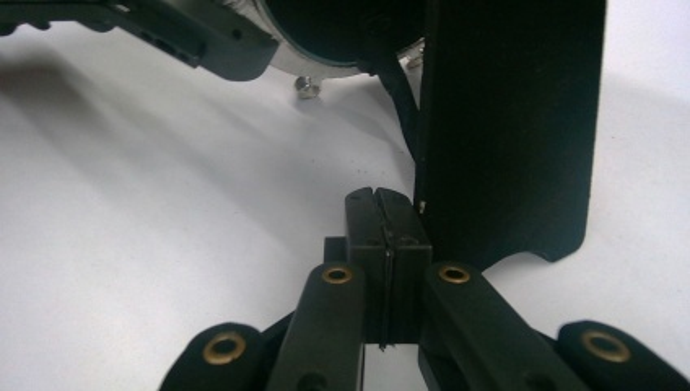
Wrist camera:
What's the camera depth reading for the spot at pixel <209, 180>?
Around 14.1 centimetres

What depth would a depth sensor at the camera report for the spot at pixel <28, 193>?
Around 13.6 centimetres

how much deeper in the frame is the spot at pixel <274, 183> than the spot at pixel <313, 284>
Around 7.4 centimetres

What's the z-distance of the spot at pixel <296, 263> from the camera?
Around 12.2 centimetres

